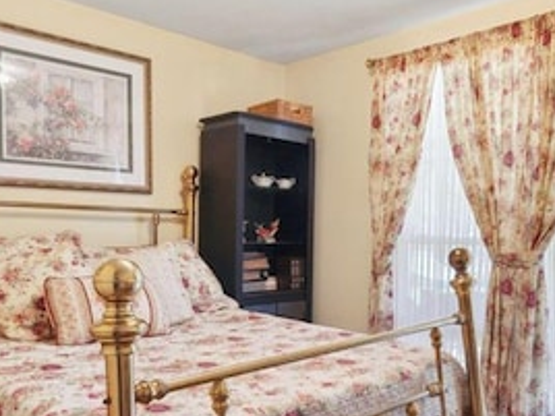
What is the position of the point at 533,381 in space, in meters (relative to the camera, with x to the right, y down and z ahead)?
(1.25, 0.85, 2.51)

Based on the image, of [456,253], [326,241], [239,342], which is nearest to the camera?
[456,253]

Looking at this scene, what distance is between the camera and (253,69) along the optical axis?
4058 millimetres

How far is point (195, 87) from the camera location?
3768 millimetres

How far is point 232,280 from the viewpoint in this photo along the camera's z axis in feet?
11.4

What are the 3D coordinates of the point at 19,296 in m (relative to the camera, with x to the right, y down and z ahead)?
(-1.04, 0.37, 2.49)

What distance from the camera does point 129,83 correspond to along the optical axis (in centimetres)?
346

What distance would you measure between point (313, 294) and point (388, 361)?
6.39 feet

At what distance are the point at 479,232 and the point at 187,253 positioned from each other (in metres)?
1.64

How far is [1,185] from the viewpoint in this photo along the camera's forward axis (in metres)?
3.06

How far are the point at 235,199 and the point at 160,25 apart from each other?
1.17m

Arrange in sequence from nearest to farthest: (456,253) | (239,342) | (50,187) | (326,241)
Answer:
(456,253), (239,342), (50,187), (326,241)

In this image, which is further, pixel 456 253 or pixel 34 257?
pixel 34 257

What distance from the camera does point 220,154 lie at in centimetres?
357

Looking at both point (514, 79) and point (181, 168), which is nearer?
point (514, 79)

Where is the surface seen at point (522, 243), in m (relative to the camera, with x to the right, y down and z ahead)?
(1.23, 0.18, 2.58)

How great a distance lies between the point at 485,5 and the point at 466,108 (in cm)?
58

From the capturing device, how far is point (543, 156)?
250cm

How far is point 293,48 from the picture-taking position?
381 cm

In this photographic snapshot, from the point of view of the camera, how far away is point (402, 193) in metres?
3.23

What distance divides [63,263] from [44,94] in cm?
104

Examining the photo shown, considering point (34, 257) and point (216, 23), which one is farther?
point (216, 23)

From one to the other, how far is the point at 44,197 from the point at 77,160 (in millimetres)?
265
